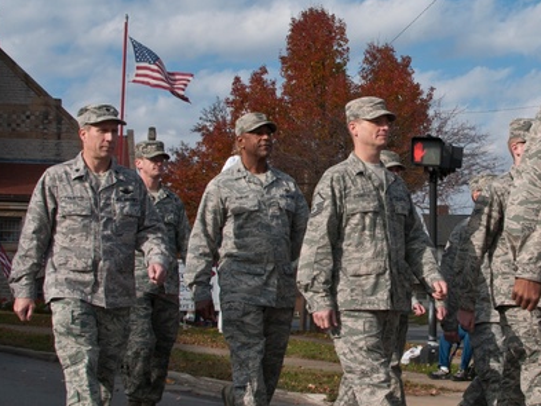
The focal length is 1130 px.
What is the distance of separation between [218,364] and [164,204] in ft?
20.4

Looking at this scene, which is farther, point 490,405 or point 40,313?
point 40,313

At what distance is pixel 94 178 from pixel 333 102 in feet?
77.7

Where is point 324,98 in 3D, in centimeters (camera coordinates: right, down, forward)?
(146, -283, 3058)

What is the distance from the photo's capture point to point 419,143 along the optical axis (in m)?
13.1

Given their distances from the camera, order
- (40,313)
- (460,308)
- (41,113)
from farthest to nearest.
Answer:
(41,113)
(40,313)
(460,308)

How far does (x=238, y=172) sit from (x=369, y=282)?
1.57m

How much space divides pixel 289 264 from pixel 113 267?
1.14 metres

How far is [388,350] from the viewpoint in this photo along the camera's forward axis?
609cm

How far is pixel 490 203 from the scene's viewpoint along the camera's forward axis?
7.02m

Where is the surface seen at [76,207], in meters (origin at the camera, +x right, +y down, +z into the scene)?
(-1.09, 0.02, 6.60)

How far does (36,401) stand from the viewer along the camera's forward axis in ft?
34.3

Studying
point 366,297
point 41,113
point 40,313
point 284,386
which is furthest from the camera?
point 41,113

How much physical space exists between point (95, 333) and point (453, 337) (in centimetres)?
256

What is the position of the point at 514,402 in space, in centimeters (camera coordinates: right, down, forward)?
(143, 118, 659)

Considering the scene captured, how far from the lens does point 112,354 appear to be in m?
6.59

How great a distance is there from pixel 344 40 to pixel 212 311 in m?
25.1

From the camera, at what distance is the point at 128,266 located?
6643 mm

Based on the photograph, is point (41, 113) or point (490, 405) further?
point (41, 113)

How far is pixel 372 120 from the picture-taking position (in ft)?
20.4

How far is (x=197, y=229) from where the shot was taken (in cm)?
727

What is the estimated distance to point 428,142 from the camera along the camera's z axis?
13082 millimetres

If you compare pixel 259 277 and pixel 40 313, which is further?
pixel 40 313
